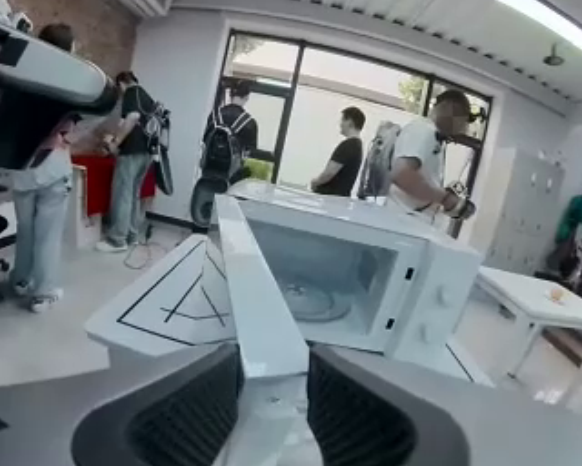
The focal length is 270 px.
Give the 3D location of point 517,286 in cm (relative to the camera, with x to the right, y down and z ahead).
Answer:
(129.9, 32.7, 133.6)

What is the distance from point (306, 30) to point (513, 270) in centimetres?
394.8

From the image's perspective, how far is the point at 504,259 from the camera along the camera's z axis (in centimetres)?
299.0

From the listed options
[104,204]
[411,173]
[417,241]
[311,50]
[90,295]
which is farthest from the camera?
[311,50]

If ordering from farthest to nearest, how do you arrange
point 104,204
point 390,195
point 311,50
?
1. point 311,50
2. point 104,204
3. point 390,195

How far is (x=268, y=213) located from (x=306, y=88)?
3.284 metres

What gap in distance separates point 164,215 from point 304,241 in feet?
10.739

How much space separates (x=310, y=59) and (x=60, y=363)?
12.403ft

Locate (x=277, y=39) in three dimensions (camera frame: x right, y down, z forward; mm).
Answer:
(-151, -2453, 2996)

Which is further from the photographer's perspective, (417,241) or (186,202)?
(186,202)

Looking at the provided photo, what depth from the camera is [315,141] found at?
11.091 ft

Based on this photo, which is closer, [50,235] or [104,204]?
[50,235]

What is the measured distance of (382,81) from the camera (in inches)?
123.46

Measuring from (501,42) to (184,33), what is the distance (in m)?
3.717

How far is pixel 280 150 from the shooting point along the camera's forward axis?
339.5 cm

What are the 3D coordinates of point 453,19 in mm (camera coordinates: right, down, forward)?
(1716, -2153, 2128)

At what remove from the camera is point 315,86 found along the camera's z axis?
3180 millimetres

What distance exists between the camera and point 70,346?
119.5 cm

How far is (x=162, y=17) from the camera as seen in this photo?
8.739ft

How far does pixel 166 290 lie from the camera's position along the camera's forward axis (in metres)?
0.591

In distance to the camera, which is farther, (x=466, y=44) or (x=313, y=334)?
(x=466, y=44)

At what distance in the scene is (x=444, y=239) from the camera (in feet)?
1.591

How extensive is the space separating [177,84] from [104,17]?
1165 mm
